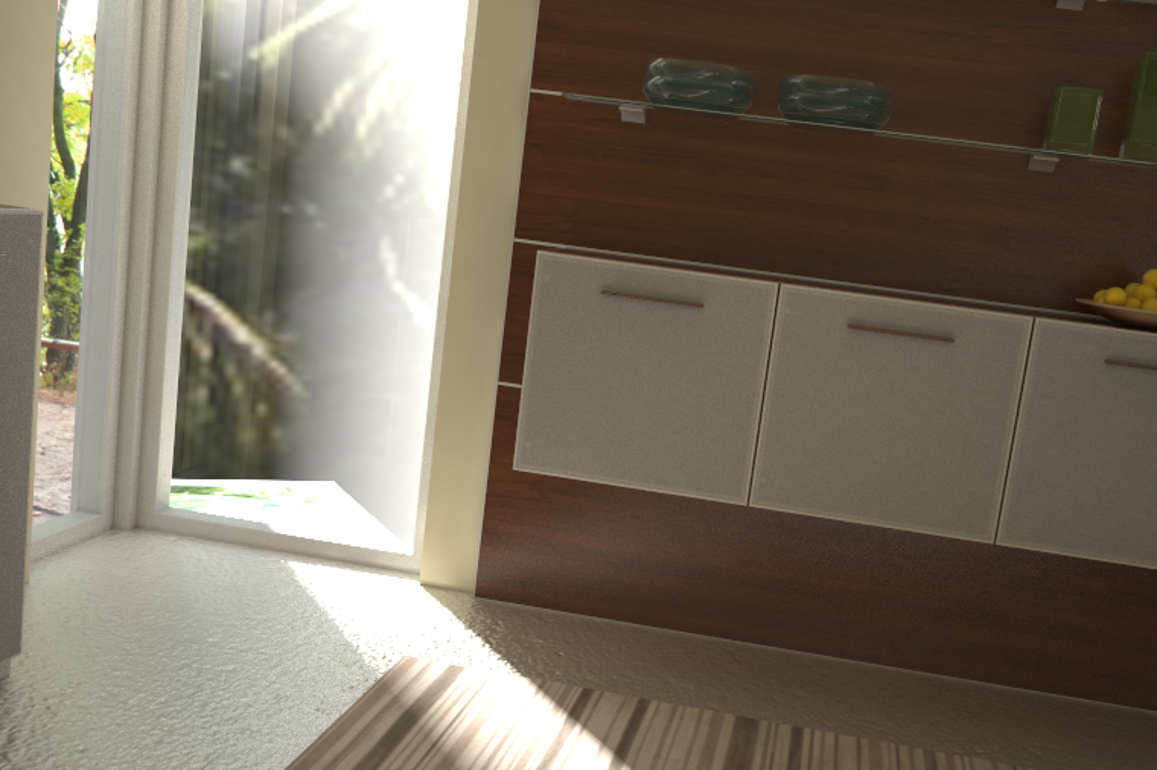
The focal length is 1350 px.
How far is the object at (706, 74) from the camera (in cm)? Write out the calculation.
Opposite edges: (645, 67), (755, 79)
Physical size ≈ 28.1 cm
Size in the image = √((755 − 645)² + (79 − 67)²) = 111 px
Distance = focal length × physical size ÷ size in the image = 1350 × 28.1 ÷ 111 = 341.8 cm
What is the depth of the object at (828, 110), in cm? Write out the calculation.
Opposite edges: (779, 103), (889, 116)
Physical size ≈ 28.0 cm
Size in the image = √((889 − 779)² + (116 − 103)²) = 111 px
Distance = focal length × physical size ÷ size in the image = 1350 × 28.0 ÷ 111 = 340.5 cm
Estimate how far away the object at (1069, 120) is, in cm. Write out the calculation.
Opposite edges: (1078, 87), (1067, 152)
Physical size ≈ 16.2 cm
Size in the image = √((1078 − 1067)² + (152 − 87)²) = 66 px
Distance = focal length × physical size ÷ size in the image = 1350 × 16.2 ÷ 66 = 331.4 cm
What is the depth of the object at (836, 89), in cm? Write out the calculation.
Opposite edges: (780, 84), (892, 91)
Physical size ≈ 28.2 cm
Size in the image = √((892 − 780)² + (91 − 84)²) = 112 px
Distance = focal length × physical size ÷ size in the image = 1350 × 28.2 ÷ 112 = 339.9 cm
